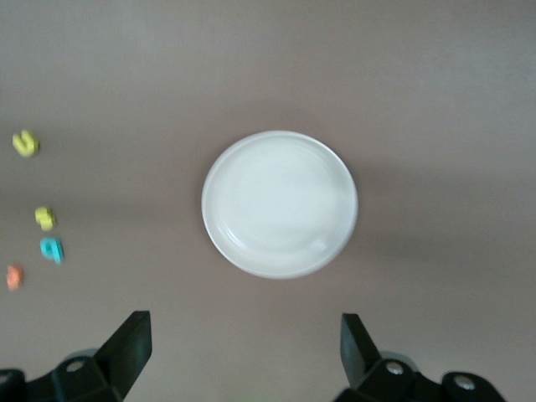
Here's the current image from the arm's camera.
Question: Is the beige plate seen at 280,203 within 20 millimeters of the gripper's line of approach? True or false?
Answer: False

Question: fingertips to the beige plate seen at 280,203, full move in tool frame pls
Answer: Right 27 millimeters, up 26 millimeters, forward 278 millimeters

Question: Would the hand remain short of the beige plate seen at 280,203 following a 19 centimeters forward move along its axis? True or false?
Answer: True

